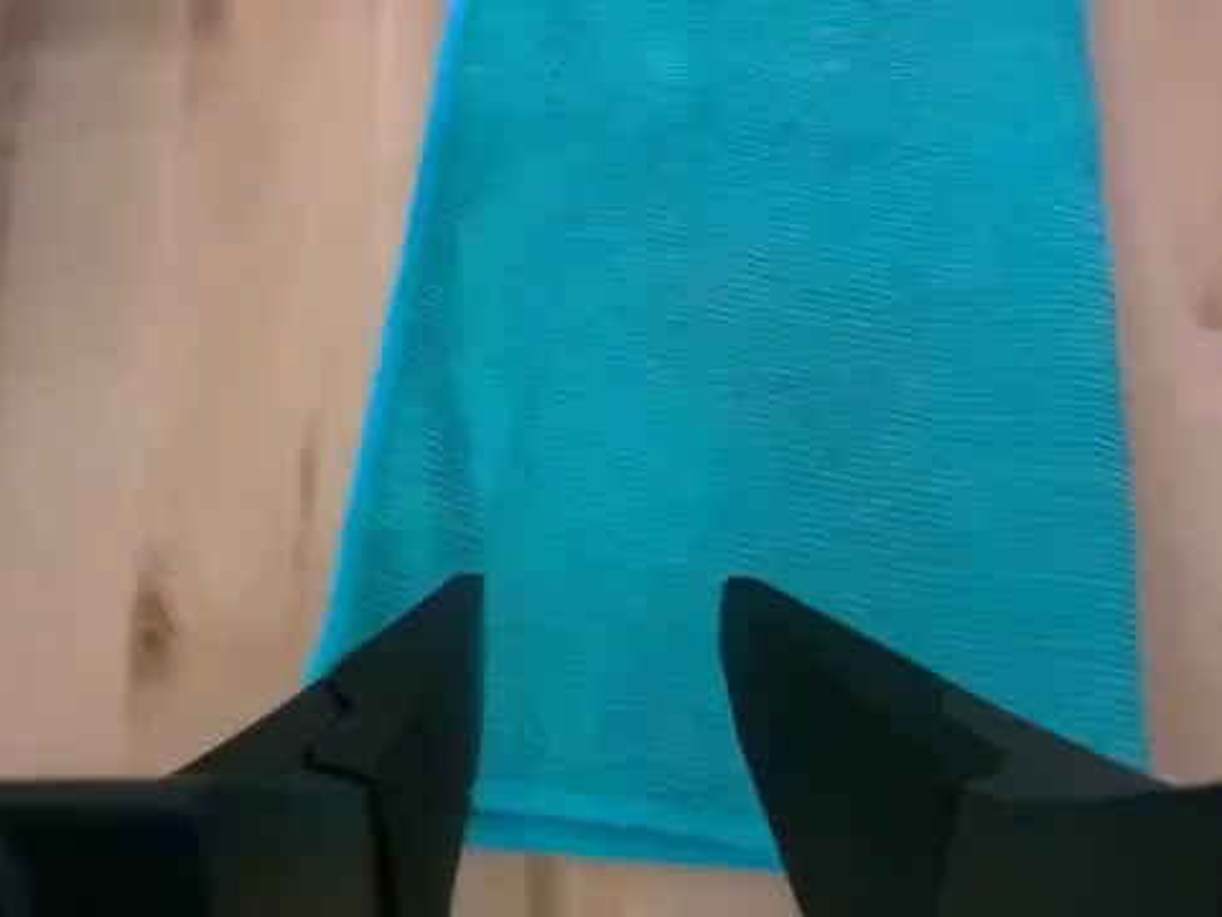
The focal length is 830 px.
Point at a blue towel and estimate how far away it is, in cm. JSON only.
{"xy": [747, 345], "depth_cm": 16.9}
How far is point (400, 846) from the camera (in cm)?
6.4
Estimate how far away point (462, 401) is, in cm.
16.3
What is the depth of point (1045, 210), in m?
0.18
